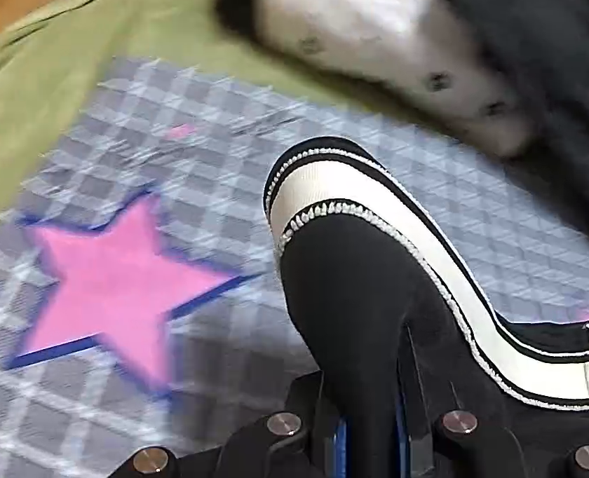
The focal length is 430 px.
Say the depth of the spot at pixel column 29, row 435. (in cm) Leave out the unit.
20.2
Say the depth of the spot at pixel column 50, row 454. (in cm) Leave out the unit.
20.0
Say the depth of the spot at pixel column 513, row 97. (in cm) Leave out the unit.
49.7
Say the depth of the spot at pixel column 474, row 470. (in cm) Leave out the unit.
6.1
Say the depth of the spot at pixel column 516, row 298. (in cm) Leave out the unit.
37.9
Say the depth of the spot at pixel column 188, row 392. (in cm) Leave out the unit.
25.4
